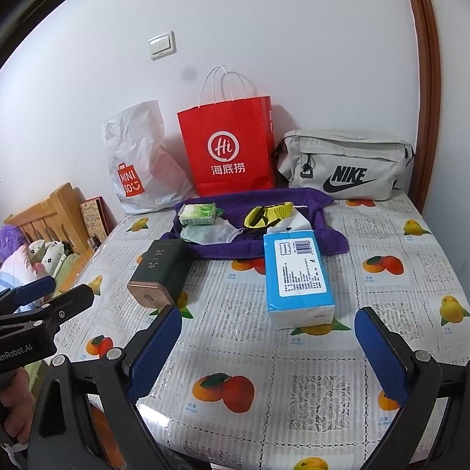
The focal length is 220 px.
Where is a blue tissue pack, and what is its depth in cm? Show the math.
Pixel: (297, 277)
Endpoints: (265, 283), (326, 274)
Size in the image = sqrt((326 - 265)^2 + (283 - 274)^2) = 62 px
Real size: about 8.7 cm
Distance from the camera = focal length * real size / size in the image = 220 * 8.7 / 62 = 30.9 cm
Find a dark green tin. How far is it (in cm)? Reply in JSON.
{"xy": [160, 272], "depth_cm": 33.4}
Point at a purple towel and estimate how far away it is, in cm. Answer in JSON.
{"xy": [319, 213], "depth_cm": 46.5}
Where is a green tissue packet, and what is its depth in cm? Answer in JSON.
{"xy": [196, 213], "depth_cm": 45.7}
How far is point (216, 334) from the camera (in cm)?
30.9
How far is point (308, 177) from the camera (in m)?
0.545
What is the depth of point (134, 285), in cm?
31.7
